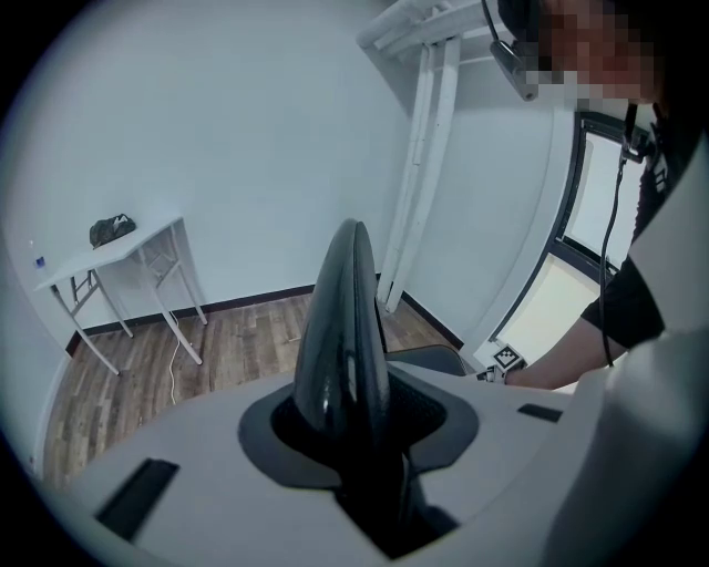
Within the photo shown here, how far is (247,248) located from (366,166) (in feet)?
3.400

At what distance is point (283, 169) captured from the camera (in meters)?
0.876

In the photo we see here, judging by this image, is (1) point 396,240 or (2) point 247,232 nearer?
(2) point 247,232

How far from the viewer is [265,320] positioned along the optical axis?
114.2 cm

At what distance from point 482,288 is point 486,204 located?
20.01 inches

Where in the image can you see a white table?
(111, 250)

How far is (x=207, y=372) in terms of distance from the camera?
724 mm

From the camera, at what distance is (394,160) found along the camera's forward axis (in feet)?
3.794

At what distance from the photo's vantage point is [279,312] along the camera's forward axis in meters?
1.230

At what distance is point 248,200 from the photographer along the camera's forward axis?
2.885 feet

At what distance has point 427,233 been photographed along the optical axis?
3.869 feet

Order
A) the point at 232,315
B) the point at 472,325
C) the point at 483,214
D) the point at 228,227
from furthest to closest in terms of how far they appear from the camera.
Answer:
1. the point at 232,315
2. the point at 472,325
3. the point at 228,227
4. the point at 483,214

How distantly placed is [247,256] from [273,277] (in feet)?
0.839

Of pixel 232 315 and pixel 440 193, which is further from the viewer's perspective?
pixel 232 315

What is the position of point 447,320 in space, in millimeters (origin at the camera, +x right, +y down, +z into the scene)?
(708, 284, 1181)

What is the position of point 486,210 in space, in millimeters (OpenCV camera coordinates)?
(762, -422, 776)

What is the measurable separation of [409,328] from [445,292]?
388 mm

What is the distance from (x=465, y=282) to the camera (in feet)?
3.271
